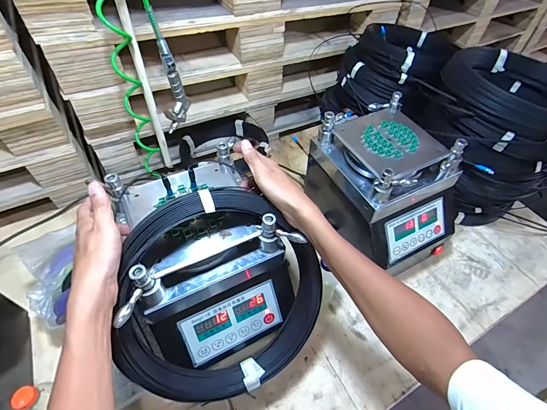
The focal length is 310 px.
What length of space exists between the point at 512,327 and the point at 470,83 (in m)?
1.318

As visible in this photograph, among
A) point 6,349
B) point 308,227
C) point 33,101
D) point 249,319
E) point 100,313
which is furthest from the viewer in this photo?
point 33,101

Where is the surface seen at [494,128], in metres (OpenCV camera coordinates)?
(0.439, -0.151, 0.591)

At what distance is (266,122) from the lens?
3.522ft

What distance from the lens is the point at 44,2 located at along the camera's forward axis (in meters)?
0.626

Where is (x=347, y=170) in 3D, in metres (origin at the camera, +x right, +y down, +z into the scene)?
(0.146, -0.067, 0.596)

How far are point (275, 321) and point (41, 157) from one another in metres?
0.743

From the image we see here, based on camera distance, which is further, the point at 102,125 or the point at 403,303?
the point at 102,125

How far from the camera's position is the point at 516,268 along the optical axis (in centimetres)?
72.7

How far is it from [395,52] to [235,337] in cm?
73.9

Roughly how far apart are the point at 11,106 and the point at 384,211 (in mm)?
829

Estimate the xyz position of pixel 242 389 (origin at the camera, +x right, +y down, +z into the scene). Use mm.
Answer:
(-45, 276, 468)

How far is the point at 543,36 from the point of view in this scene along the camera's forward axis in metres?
1.495

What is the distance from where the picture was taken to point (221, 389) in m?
0.459

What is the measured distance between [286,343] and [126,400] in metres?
0.301

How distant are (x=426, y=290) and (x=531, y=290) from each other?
253mm

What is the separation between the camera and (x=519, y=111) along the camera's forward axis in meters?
0.547

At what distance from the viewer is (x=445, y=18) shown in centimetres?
122.1

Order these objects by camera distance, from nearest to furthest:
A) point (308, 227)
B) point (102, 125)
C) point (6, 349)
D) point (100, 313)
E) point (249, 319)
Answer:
1. point (100, 313)
2. point (308, 227)
3. point (249, 319)
4. point (6, 349)
5. point (102, 125)

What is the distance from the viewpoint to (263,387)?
564 millimetres

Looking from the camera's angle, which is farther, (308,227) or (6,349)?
(6,349)

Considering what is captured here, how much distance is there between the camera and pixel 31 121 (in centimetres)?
75.4

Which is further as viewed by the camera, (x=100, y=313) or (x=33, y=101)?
(x=33, y=101)
